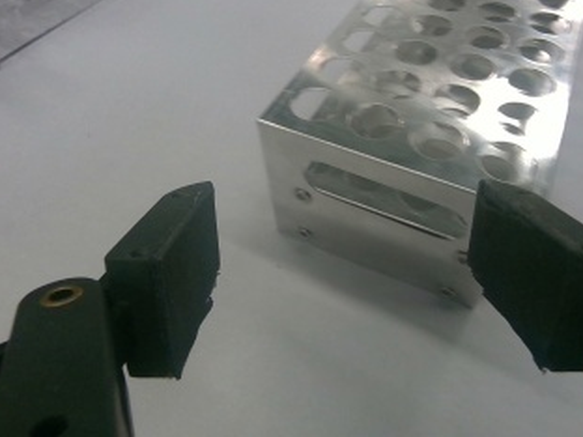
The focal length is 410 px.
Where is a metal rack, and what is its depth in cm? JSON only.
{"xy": [425, 111], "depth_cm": 14.9}
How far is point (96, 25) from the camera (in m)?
0.330
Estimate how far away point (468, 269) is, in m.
0.161
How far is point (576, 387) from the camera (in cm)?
16.2
